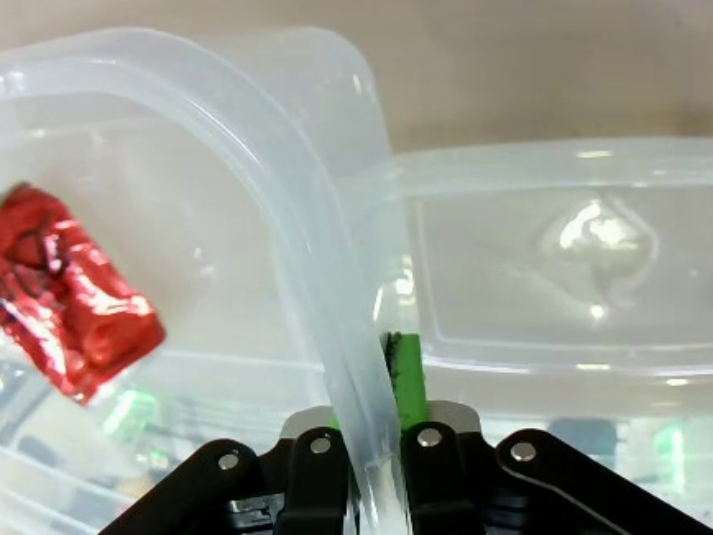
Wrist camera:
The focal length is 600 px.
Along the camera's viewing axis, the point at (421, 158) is 348 mm out.
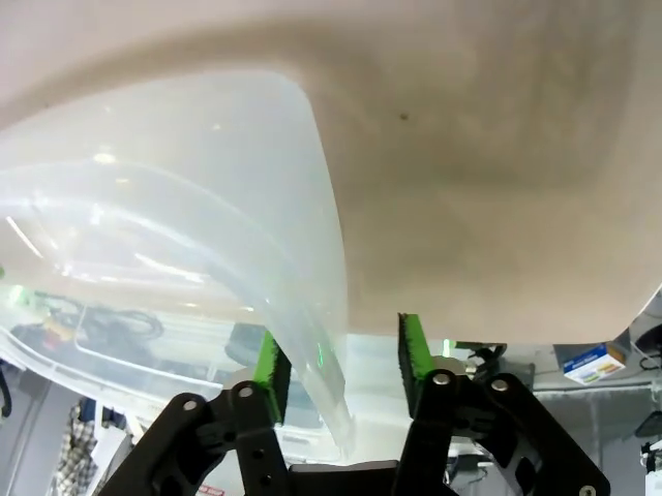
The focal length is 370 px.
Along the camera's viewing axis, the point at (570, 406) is 2200 mm out.
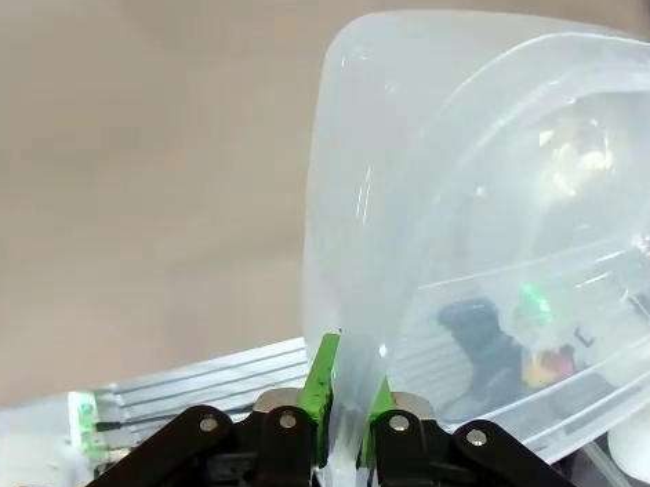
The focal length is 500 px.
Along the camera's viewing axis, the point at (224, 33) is 299 mm out.
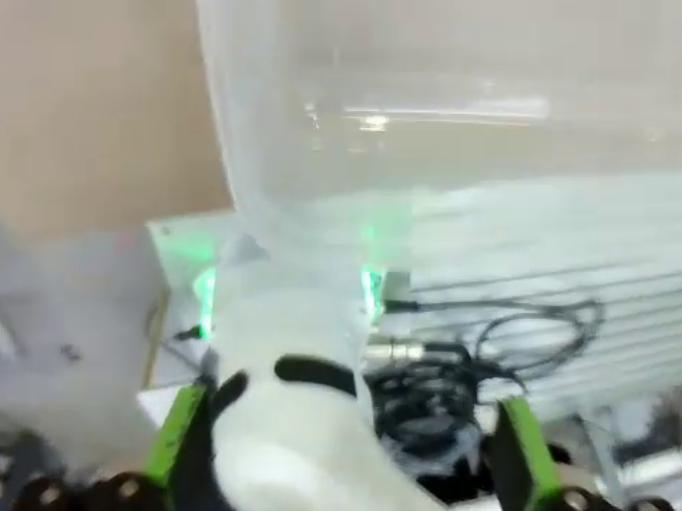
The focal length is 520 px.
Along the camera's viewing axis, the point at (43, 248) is 1342 mm out.
